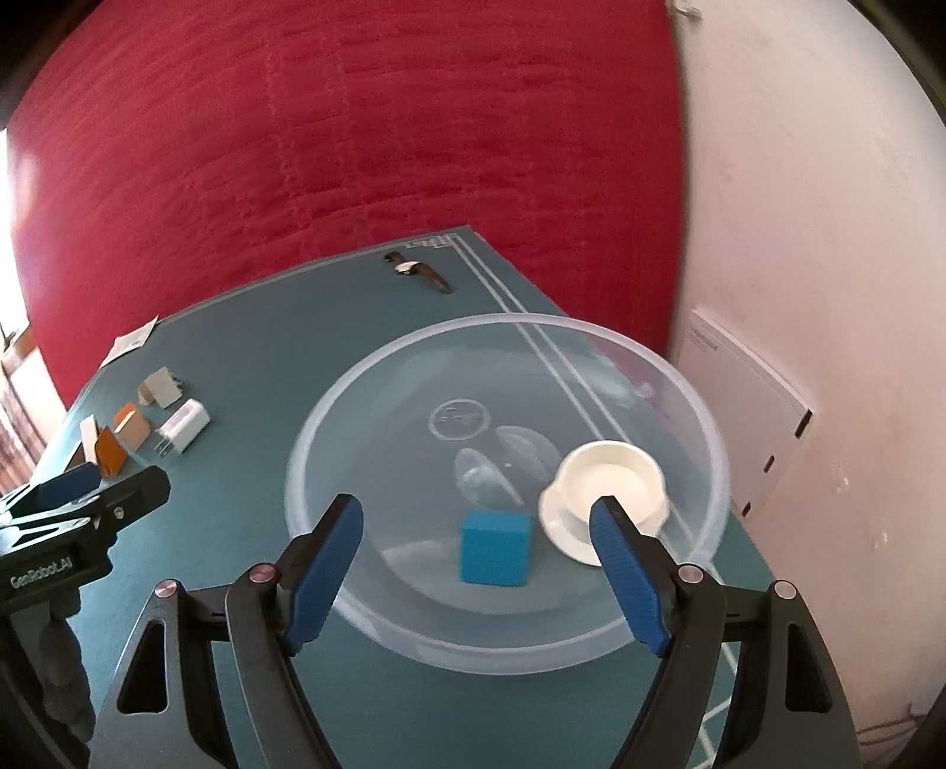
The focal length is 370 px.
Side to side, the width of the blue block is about 30 mm.
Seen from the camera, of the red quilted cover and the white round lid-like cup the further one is the red quilted cover.
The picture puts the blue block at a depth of 151 mm.
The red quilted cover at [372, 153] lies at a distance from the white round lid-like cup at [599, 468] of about 594 mm.
